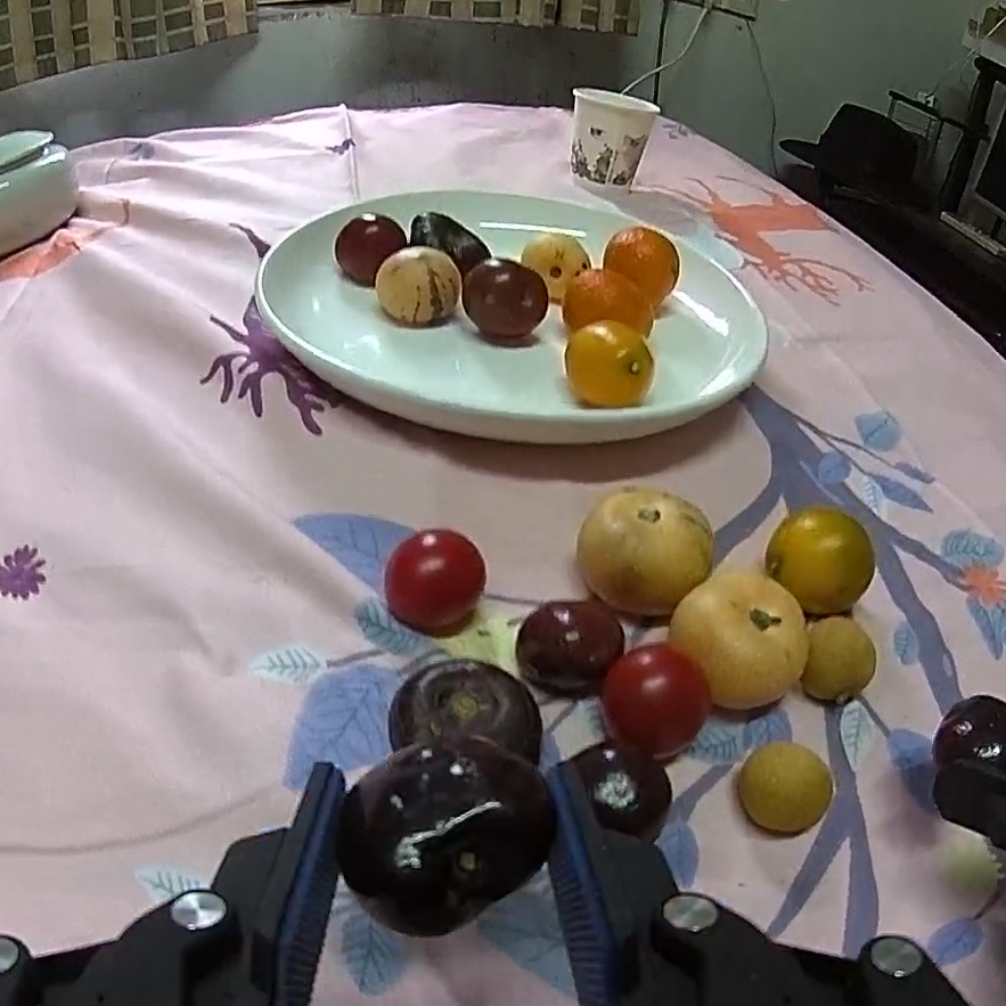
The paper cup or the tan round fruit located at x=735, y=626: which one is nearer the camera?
the tan round fruit

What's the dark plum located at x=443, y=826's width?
roughly 3.6 centimetres

